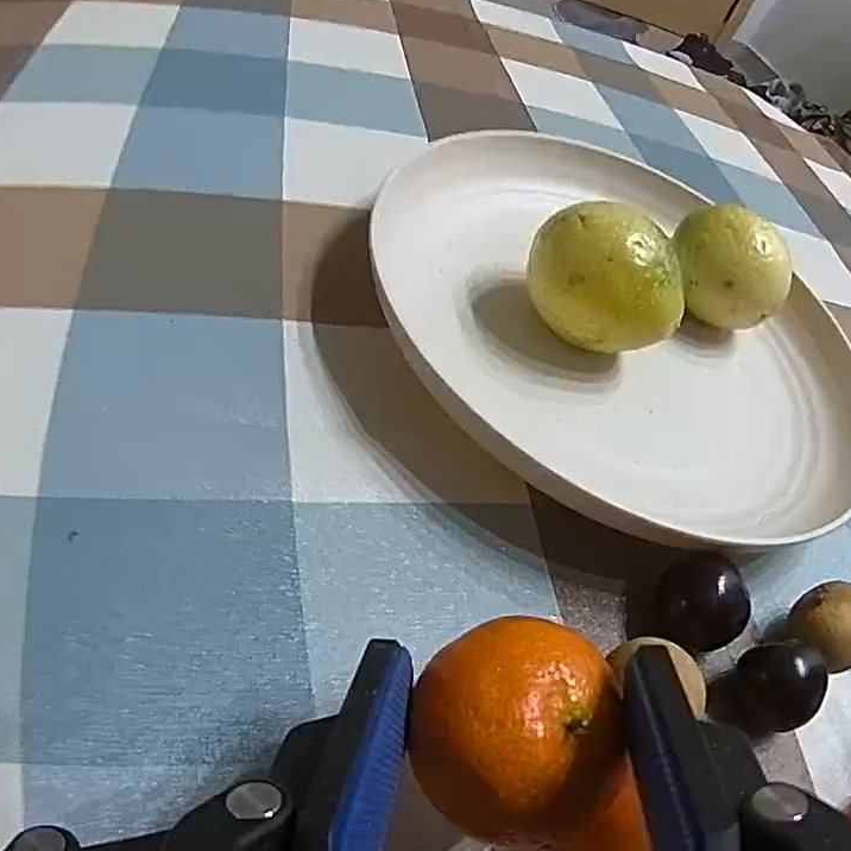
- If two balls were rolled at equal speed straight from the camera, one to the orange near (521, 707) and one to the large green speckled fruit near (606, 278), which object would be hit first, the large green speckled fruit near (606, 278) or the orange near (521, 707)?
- The orange.
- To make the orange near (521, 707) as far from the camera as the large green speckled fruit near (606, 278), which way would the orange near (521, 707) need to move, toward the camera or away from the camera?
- Away from the camera.
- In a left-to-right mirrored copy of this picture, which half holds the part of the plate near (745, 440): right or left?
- Left.
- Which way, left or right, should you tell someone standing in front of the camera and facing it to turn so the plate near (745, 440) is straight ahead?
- Left.
